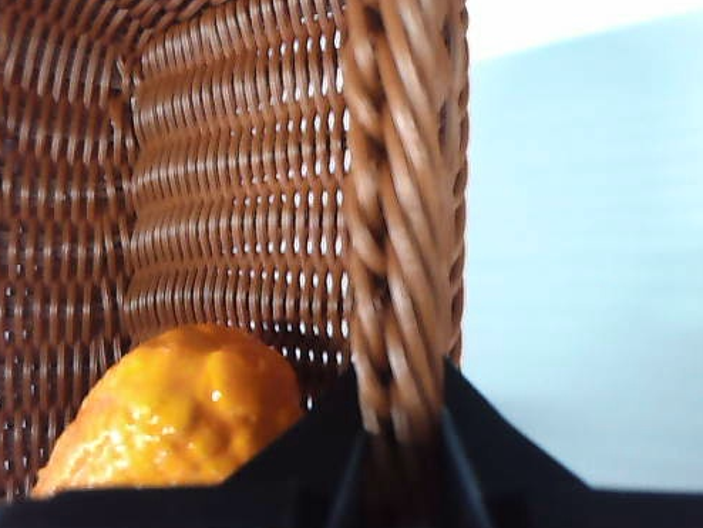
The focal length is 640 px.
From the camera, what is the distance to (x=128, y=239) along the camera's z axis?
246 millimetres

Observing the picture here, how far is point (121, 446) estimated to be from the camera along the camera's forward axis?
5.84 inches

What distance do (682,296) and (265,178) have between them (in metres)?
0.19

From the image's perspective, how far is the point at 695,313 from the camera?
0.869ft

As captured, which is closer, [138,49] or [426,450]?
[426,450]

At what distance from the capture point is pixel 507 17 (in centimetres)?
39.1

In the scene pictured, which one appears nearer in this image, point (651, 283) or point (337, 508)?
point (337, 508)

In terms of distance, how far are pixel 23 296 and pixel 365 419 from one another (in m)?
0.18

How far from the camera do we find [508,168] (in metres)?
0.35

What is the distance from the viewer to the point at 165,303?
0.23m

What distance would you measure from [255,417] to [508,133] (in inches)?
10.32

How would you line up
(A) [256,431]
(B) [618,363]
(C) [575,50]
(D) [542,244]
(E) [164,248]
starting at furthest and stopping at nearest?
(C) [575,50] → (D) [542,244] → (B) [618,363] → (E) [164,248] → (A) [256,431]

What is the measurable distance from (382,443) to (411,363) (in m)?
0.01

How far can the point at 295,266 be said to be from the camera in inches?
7.51

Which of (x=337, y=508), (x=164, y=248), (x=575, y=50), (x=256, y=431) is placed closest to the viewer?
(x=337, y=508)

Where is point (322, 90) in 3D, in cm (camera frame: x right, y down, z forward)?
(-0.9, -5.1, 18.9)

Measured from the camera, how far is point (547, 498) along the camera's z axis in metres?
0.06

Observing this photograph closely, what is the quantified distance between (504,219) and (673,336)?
106 millimetres

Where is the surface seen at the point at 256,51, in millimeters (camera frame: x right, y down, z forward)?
(-30, -68, 206)

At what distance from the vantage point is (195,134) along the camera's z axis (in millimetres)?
223

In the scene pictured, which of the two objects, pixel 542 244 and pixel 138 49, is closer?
pixel 138 49

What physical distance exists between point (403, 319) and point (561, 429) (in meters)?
0.21

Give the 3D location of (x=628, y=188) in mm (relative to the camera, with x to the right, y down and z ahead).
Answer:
(135, -37, 303)
